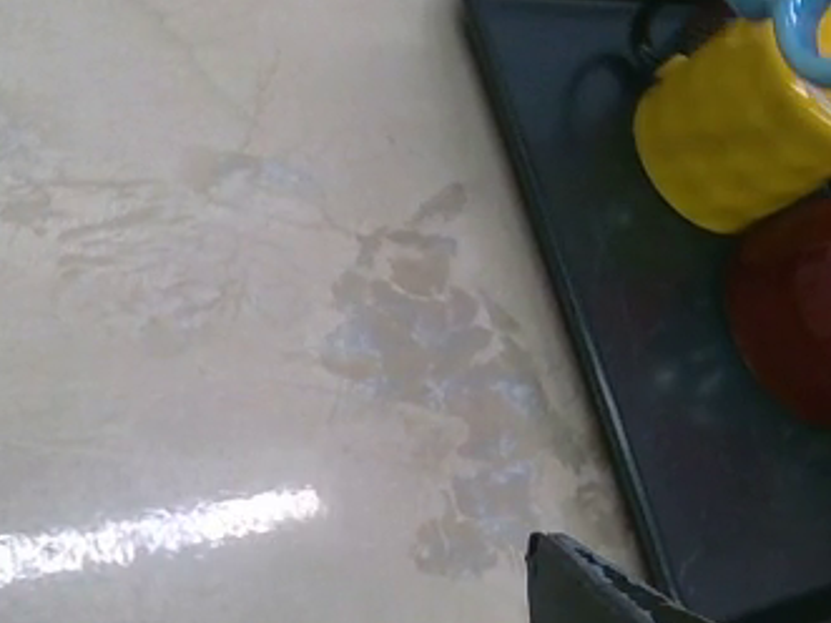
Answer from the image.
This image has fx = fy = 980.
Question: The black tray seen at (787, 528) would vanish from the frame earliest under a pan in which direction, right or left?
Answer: left

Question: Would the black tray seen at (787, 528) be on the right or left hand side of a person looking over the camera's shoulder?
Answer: right

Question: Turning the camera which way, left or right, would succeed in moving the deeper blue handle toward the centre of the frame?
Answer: right

